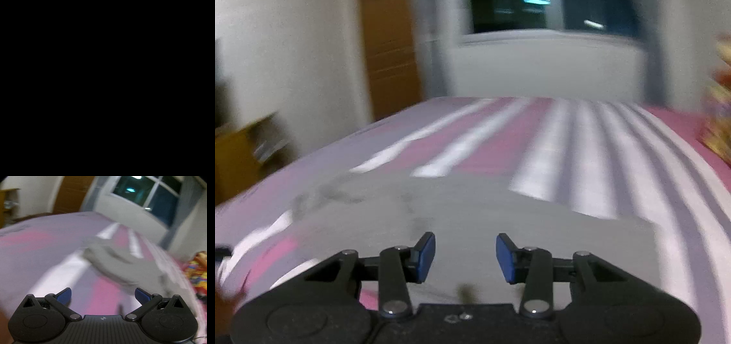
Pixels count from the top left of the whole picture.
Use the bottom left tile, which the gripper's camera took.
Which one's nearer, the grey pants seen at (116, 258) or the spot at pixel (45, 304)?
The spot at pixel (45, 304).
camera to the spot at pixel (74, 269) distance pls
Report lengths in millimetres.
221 mm.
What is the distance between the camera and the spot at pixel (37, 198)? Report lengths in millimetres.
1258 mm.
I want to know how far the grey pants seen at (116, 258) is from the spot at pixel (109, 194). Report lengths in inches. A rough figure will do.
78 in.
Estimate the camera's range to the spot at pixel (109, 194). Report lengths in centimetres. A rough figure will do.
162 cm.
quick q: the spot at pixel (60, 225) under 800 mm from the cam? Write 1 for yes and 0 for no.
1
